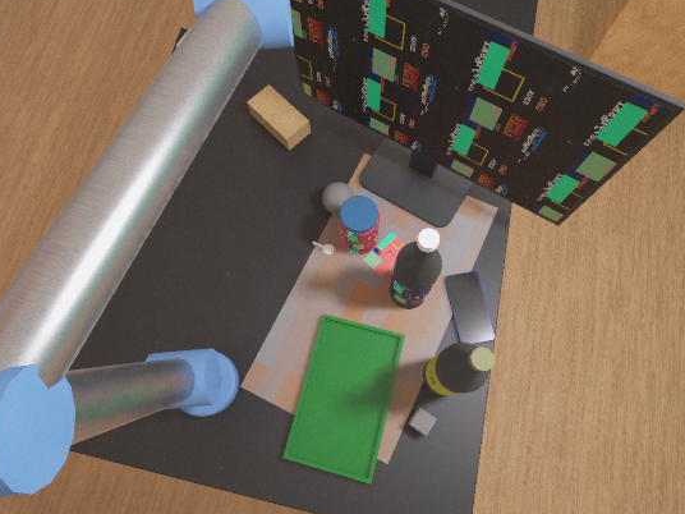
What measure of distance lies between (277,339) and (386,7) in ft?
1.985

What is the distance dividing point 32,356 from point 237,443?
0.592 meters

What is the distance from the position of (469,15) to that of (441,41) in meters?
0.065

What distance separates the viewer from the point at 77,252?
37.7cm

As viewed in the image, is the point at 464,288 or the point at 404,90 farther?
the point at 464,288

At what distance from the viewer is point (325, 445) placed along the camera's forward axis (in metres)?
0.858

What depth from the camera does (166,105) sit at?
0.447 m

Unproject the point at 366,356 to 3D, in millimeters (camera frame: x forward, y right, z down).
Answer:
(907, 46, 193)

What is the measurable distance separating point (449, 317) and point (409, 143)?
351 millimetres

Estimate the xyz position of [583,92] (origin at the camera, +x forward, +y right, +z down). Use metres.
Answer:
(0.603, 0.305, -0.208)

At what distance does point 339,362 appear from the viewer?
0.904m

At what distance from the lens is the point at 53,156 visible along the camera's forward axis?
83.97 inches

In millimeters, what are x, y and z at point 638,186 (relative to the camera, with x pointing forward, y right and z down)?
(1991, 1241, -296)

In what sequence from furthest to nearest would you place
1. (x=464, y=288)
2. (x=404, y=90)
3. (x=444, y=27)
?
(x=464, y=288)
(x=404, y=90)
(x=444, y=27)

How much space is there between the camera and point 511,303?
185.1 centimetres

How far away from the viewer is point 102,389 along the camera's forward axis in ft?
1.533

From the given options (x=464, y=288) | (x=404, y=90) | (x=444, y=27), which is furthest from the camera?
(x=464, y=288)

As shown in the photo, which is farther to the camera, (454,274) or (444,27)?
(454,274)

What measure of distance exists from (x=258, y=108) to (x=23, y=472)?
34.18 inches

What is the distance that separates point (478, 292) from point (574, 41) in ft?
6.140

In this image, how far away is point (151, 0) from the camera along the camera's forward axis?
2400 mm

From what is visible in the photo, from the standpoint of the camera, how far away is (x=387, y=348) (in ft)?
2.985

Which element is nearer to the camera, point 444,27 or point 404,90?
point 444,27
